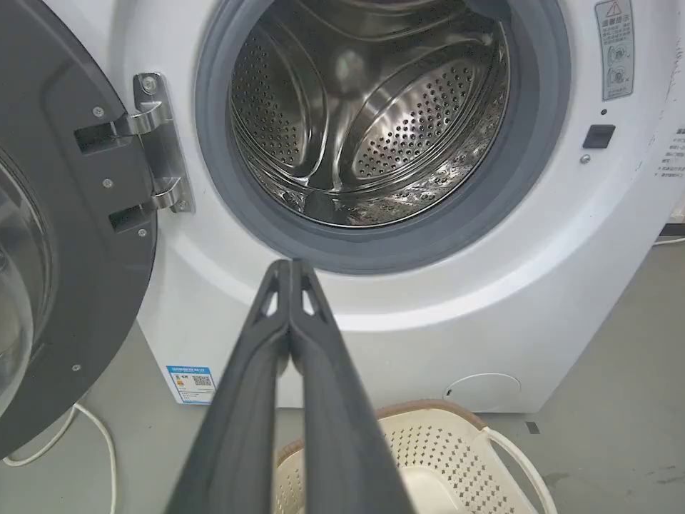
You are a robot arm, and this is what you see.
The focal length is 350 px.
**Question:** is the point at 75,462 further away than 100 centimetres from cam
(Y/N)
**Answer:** N.

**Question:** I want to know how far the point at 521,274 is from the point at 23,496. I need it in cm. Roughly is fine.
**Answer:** Approximately 79 centimetres.

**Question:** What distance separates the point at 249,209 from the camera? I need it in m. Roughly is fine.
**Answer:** Approximately 0.38 metres.

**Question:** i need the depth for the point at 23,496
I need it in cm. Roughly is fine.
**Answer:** Approximately 48 centimetres.

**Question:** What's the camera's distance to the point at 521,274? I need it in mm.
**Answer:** Approximately 432 millimetres.

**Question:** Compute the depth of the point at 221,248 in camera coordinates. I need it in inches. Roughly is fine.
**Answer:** Approximately 16 inches.

